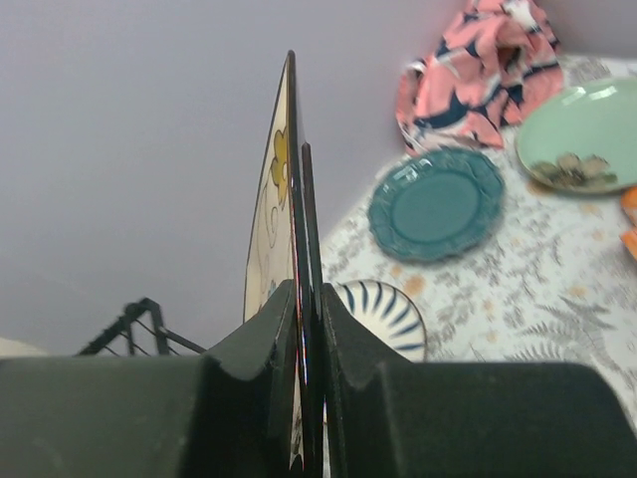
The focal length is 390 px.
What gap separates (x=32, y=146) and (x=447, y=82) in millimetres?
568

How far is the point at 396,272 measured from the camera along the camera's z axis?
1.884 ft

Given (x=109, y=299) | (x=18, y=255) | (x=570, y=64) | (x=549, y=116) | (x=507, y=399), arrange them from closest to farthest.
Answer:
(x=507, y=399)
(x=18, y=255)
(x=109, y=299)
(x=549, y=116)
(x=570, y=64)

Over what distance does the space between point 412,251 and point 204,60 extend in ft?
1.215

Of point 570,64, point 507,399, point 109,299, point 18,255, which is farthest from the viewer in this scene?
point 570,64

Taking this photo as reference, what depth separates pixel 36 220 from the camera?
0.441 meters

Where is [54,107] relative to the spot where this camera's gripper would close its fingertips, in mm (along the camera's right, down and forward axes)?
(-269, -161, 258)

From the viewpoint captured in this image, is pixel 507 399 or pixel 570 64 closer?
pixel 507 399

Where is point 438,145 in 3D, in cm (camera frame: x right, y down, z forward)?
(20.8, -15.7, 63.2)

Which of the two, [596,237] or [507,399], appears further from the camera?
[596,237]

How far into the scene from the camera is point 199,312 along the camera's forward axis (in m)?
0.615

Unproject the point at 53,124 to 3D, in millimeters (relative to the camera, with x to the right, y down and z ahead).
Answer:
(-276, -126, 414)

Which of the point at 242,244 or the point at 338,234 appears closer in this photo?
the point at 242,244

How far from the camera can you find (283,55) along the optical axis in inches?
20.69

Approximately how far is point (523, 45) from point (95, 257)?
26.51 inches

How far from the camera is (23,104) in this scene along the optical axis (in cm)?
39.3

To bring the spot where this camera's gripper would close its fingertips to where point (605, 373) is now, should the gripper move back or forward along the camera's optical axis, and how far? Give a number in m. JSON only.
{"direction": "forward", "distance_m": 0.240}

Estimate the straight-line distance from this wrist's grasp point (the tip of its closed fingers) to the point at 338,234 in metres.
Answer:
0.525

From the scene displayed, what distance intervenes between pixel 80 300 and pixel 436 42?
683mm

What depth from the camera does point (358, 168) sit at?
0.683 metres

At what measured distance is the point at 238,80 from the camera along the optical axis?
0.505 metres

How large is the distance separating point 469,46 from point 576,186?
0.830 feet

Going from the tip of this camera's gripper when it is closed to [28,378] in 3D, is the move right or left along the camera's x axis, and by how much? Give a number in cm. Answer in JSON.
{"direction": "left", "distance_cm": 2.3}

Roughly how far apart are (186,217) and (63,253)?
155mm

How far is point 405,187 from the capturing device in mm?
639

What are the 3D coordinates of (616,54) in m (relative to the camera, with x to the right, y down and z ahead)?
(0.481, -0.296, 0.607)

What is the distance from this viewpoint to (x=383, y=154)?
70.3 centimetres
